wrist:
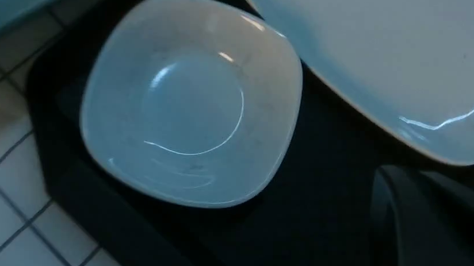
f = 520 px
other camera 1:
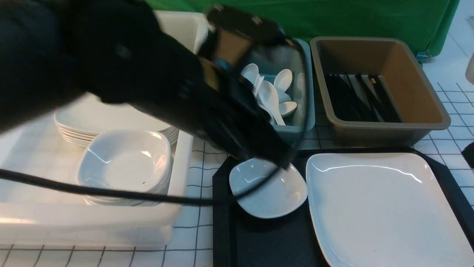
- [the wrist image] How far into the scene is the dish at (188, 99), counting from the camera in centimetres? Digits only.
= 32.6
